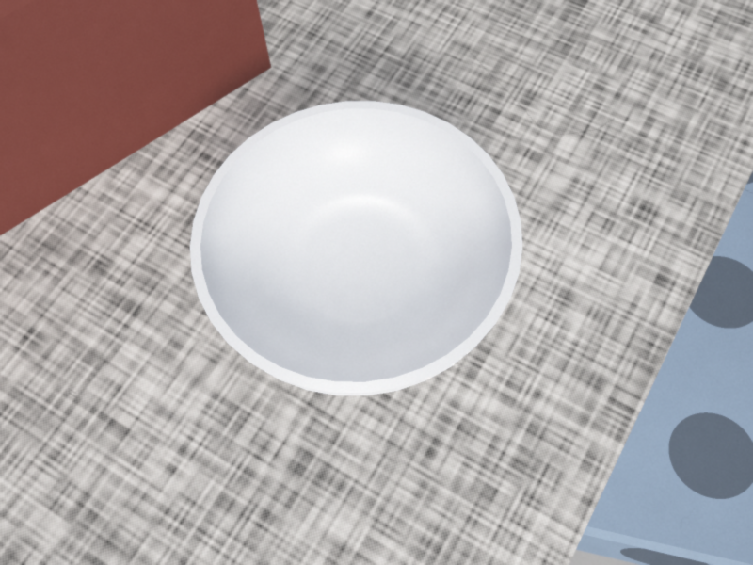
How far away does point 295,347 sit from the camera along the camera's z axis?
0.24 meters

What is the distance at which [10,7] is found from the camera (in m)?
0.22

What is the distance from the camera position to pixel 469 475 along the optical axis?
235 millimetres

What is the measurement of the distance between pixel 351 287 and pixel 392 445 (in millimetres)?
51

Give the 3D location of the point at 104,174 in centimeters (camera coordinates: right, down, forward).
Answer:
(-9.4, -3.7, 28.3)

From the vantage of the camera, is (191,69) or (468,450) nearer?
(468,450)

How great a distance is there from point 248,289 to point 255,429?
0.04 m

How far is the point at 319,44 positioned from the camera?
306 millimetres

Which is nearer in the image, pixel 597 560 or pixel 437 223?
pixel 437 223

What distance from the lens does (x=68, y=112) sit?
254 millimetres

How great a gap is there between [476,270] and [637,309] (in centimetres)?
5.2

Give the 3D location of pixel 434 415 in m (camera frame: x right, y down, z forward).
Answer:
(0.017, 0.039, 0.243)

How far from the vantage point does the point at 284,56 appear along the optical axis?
304 millimetres

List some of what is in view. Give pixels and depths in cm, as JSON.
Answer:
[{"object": "bowl", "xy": [356, 248], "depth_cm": 26.3}]

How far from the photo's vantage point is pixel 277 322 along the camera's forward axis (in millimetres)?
250

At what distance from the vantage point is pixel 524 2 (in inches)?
12.26

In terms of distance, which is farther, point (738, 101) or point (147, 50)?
point (738, 101)

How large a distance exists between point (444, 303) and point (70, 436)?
0.390 feet
